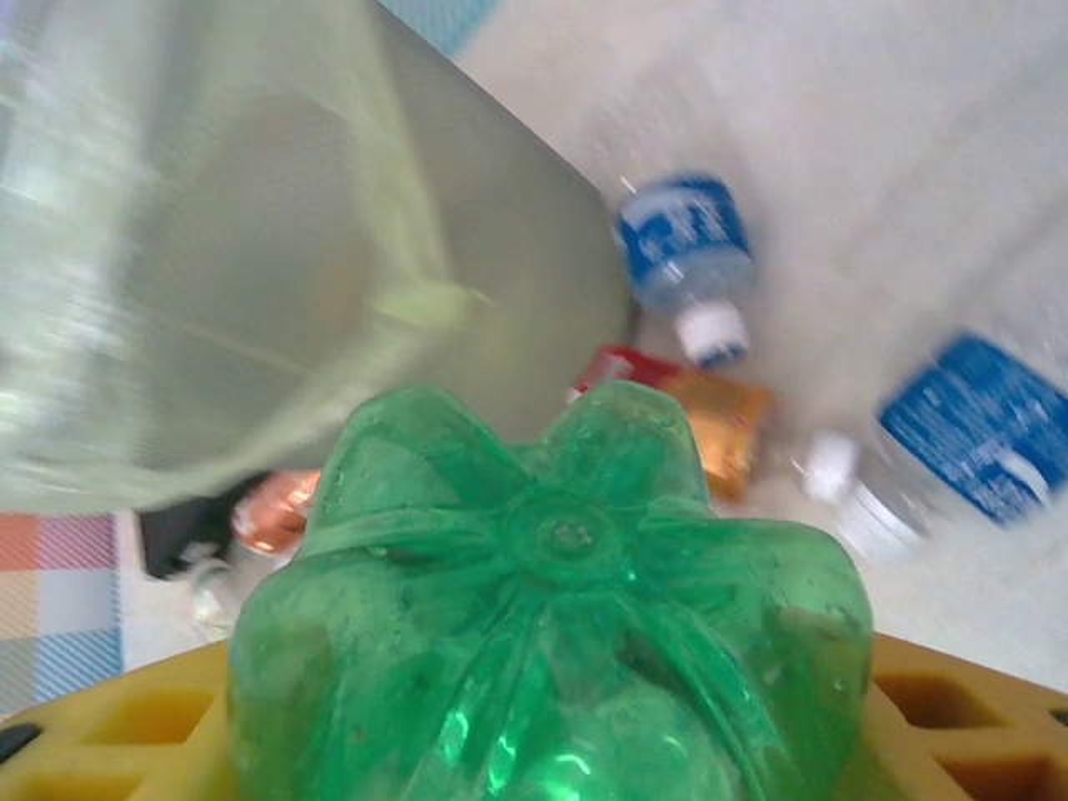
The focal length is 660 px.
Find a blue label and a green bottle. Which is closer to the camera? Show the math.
Blue label: pixel (980, 418), depth ≈ 22.3 cm
Green bottle: pixel (536, 621), depth ≈ 5.6 cm
Comparison: 5.6 < 22.3
Answer: green bottle
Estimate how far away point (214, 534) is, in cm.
62.9
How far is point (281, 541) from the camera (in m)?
0.539
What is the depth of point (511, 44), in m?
0.510
